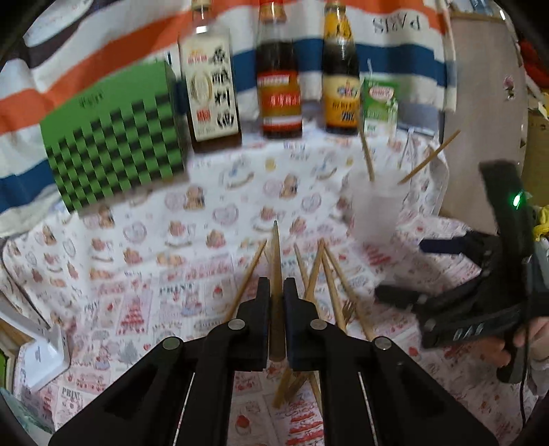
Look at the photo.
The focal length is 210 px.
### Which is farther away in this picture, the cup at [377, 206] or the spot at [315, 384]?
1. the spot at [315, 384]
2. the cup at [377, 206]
2

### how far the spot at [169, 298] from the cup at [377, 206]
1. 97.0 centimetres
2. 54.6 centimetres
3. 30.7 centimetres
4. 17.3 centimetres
3

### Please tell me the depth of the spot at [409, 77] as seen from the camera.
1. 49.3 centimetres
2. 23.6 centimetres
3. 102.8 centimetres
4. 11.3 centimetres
2

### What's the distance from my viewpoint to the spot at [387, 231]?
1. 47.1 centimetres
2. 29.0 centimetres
2

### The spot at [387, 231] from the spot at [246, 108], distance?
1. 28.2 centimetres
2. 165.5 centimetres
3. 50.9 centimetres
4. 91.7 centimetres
1

